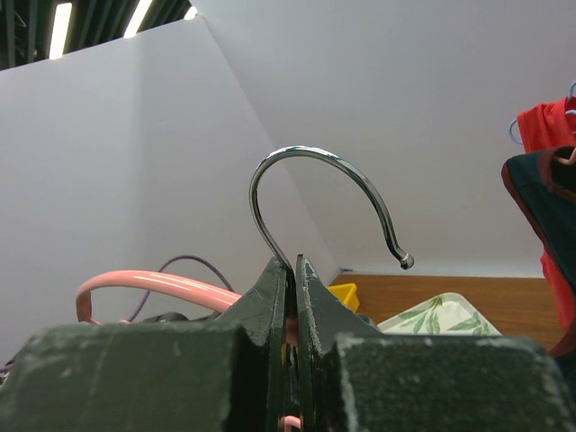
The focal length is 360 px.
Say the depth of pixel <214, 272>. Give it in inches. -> 38 in
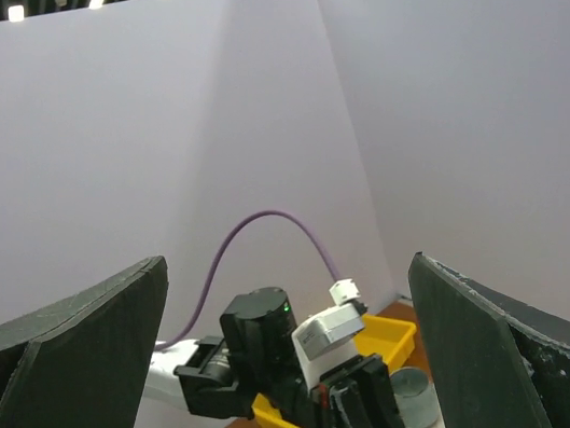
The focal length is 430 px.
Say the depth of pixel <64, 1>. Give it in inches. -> 142 in
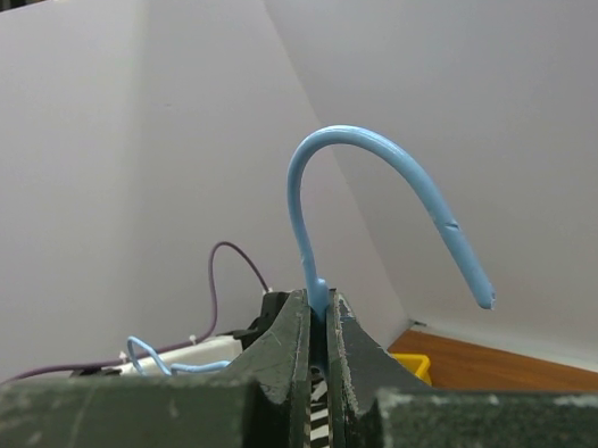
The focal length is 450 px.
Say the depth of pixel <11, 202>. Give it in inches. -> 28 in
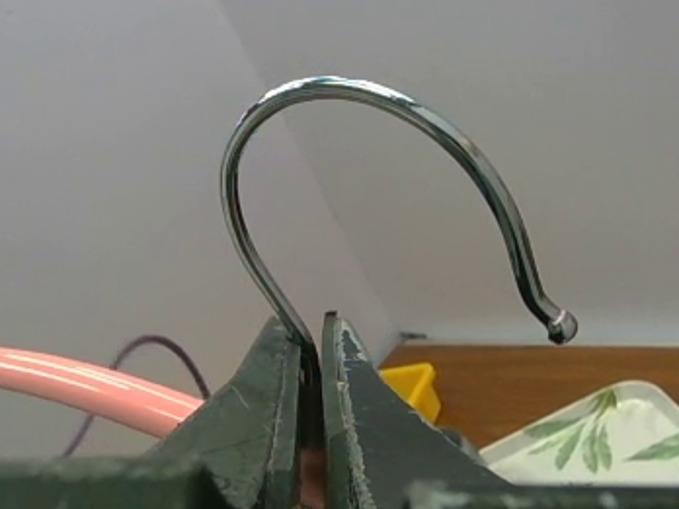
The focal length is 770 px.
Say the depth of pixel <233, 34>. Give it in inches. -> 44 in
